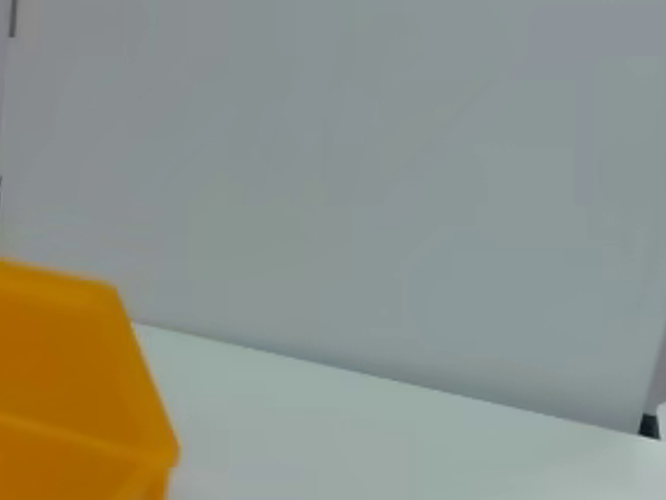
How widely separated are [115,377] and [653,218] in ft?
1.256

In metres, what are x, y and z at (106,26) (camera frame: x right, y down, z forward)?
(-0.131, -0.130, 0.826)

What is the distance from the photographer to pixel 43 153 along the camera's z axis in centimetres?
85.0

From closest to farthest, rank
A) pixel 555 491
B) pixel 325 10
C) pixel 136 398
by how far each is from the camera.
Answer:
pixel 136 398 → pixel 555 491 → pixel 325 10

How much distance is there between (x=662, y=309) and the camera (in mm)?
821

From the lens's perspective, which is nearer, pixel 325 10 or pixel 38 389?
pixel 38 389

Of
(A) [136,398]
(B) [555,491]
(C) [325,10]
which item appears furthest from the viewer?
(C) [325,10]

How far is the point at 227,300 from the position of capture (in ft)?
2.809

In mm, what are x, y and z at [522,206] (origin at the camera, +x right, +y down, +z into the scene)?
(106, -24, 816)

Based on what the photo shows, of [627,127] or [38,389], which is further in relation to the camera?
[627,127]

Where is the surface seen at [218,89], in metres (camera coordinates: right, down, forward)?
(-0.066, -0.093, 0.825)

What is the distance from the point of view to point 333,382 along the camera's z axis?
816 millimetres

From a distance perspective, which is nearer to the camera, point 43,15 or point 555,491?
point 555,491

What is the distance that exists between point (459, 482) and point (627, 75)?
244mm

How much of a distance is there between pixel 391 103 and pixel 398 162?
0.033 m

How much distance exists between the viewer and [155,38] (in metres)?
0.823

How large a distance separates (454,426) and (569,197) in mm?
145

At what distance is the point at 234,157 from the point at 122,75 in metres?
0.081

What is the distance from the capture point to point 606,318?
82.6cm

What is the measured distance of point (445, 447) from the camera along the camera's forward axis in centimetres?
74.6

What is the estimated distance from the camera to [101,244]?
859 mm

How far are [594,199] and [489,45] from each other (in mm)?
104

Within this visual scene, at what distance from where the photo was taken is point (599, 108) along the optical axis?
797mm
